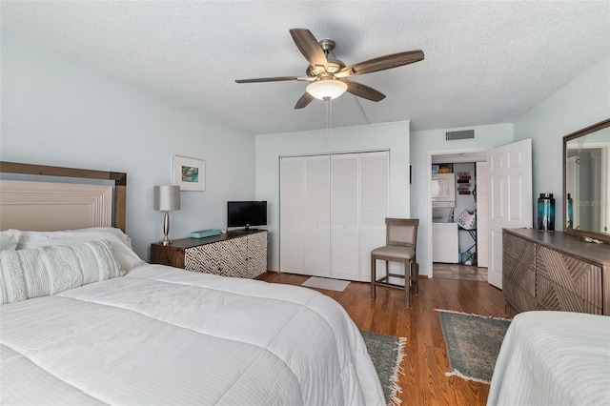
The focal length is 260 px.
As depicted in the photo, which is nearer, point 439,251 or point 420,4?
point 420,4

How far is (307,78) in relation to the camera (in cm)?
189

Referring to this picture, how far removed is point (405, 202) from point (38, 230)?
395 cm

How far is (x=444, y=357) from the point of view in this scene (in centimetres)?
212

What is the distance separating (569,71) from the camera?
234 cm

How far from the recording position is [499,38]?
187 centimetres

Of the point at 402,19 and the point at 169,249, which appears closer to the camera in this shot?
the point at 402,19

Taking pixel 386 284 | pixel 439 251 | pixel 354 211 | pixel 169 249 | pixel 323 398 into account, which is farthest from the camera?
pixel 439 251

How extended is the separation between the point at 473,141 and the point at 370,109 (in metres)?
1.96

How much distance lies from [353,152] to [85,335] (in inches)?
147

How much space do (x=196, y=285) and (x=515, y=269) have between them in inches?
118

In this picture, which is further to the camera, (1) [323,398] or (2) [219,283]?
(2) [219,283]

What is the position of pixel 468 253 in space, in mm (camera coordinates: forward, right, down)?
(5227, 3228, 988)

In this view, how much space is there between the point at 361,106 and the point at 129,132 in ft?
8.49

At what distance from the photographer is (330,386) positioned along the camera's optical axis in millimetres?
1144

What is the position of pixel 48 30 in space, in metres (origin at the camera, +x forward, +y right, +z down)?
(1.83, -1.78, -1.20)

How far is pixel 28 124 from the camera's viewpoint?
1969mm

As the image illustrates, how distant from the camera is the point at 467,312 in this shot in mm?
2959

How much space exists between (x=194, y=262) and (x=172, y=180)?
1.05m

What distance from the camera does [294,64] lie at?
2225 mm

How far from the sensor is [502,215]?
3.66 metres

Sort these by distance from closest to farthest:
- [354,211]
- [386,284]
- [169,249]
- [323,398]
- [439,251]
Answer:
[323,398], [169,249], [386,284], [354,211], [439,251]

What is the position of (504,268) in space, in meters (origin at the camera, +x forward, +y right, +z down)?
(2.96, 2.23, 0.73)
